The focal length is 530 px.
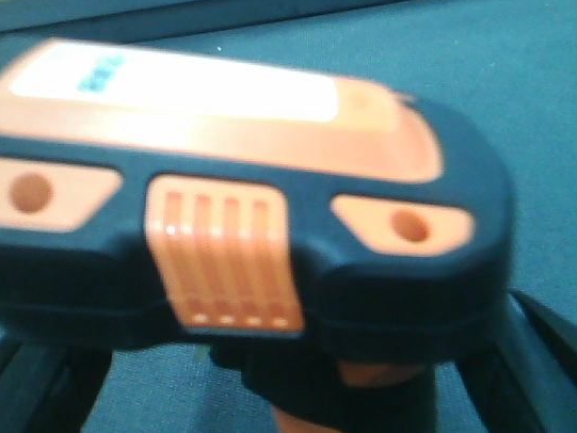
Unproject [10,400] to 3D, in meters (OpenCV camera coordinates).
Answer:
(-0.037, 0.024, 0.072)

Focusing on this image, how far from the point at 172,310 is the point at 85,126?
1.37 inches

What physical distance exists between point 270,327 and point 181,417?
209 mm

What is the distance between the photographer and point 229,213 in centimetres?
6.3

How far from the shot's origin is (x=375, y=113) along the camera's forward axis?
73 mm

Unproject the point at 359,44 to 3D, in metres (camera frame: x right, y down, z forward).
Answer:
(0.078, -0.187, 0.567)

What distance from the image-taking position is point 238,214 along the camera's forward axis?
0.205 ft

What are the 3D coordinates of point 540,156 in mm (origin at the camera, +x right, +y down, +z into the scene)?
(169, -41, 361)

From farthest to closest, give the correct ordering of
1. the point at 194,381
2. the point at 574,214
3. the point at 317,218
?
the point at 574,214 → the point at 194,381 → the point at 317,218

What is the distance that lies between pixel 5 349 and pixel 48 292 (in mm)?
29

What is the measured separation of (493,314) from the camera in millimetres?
63

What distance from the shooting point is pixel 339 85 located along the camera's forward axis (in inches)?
3.15

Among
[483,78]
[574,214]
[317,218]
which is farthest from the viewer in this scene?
[483,78]

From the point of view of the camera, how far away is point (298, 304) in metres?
0.064

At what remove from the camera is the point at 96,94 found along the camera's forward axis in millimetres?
86

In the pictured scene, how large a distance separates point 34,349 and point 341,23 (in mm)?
601

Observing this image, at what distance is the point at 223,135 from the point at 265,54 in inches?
21.08

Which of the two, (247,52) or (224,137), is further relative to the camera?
(247,52)

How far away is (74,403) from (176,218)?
42 mm

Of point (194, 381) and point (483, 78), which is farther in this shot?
point (483, 78)

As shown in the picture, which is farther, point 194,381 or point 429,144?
point 194,381

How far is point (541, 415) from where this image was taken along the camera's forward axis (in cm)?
7.3

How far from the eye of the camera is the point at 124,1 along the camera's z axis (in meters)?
0.649
